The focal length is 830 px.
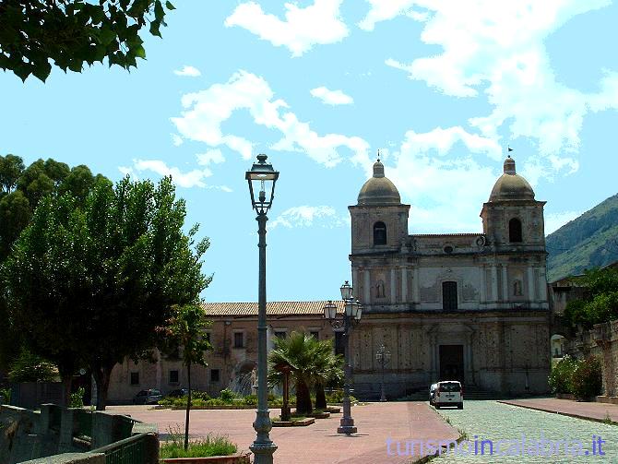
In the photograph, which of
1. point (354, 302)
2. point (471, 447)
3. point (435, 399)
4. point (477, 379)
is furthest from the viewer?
point (477, 379)

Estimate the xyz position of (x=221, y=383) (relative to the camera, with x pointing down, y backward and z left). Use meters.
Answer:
(10.93, -59.97, 6.30)

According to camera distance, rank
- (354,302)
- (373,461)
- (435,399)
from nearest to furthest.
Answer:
(373,461)
(354,302)
(435,399)

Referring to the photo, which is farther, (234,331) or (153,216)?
(234,331)

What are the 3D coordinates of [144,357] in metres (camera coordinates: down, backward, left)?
(4.25, -28.12, 5.58)

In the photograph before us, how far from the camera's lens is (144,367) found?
59.7 metres

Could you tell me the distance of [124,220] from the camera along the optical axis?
86.6ft

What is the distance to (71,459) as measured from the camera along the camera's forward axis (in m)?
6.75

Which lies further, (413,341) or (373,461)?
(413,341)

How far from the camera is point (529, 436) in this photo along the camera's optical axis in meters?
19.1

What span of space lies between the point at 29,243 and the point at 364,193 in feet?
116

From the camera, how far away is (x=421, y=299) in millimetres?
57469

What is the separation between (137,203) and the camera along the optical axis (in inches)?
1048

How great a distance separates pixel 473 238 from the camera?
190 feet

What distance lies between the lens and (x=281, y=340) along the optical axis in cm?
3009

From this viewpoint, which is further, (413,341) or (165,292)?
(413,341)

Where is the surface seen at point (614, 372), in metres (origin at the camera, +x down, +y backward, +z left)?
(6.17, -36.50, -13.45)

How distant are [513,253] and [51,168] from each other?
32331 mm

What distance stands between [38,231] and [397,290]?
3446 cm

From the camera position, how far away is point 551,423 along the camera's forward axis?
24266 mm

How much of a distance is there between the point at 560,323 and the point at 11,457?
45.5 m

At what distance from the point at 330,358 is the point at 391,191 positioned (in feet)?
96.3

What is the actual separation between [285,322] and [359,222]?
9347 millimetres
